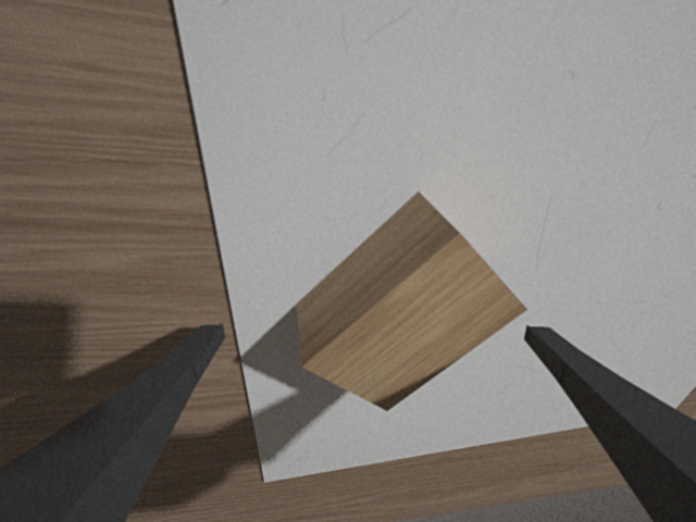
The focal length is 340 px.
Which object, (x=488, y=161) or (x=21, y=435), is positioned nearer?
(x=488, y=161)

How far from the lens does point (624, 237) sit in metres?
0.138

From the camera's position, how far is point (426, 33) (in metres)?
0.087

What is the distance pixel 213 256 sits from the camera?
11.1cm

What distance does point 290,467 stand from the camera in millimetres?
183

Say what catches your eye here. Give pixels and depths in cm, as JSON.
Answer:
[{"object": "block", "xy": [402, 308], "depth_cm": 9.5}]

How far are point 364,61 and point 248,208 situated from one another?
0.170 feet

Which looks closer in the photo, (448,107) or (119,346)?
(448,107)

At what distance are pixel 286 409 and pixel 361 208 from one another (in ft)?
0.339

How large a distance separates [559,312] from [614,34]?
10.9cm

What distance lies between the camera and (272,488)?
196 mm

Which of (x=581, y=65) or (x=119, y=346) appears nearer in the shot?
(x=581, y=65)

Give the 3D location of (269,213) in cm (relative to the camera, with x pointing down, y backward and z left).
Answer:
(-1.5, -10.5, 2.4)

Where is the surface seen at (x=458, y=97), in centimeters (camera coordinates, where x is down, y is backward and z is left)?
(-4.7, -9.7, -3.2)

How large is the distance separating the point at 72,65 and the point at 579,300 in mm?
196

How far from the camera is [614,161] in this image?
11.8 centimetres

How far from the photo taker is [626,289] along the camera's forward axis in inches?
6.13

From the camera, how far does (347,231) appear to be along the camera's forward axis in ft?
0.371
